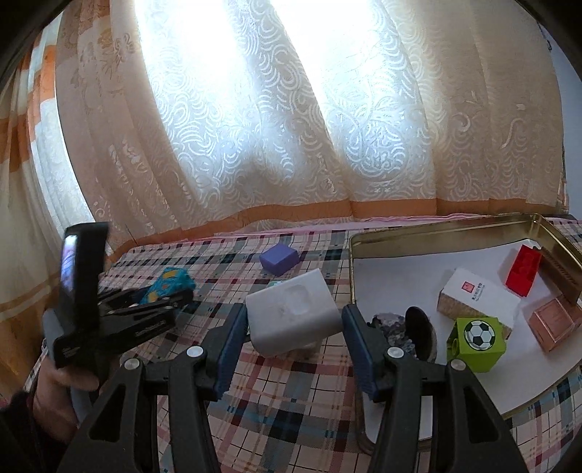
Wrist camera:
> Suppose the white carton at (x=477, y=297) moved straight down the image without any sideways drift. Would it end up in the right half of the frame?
yes
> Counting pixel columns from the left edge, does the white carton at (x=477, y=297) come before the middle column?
no
